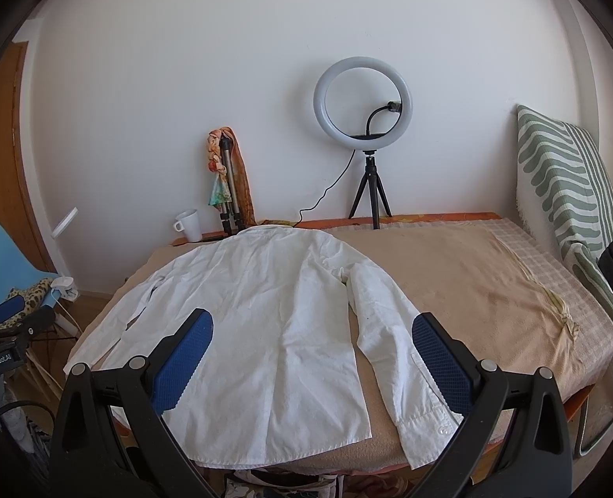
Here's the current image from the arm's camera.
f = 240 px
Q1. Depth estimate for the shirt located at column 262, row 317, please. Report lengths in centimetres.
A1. 39.3 centimetres, roughly.

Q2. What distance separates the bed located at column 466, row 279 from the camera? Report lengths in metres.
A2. 0.395 metres.

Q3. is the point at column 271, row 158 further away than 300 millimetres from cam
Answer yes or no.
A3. yes

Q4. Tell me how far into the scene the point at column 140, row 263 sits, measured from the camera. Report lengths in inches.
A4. That's 36.7 inches.

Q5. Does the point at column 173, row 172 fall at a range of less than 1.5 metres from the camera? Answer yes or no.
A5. yes

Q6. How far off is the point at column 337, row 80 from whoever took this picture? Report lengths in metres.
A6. Around 0.543 metres.

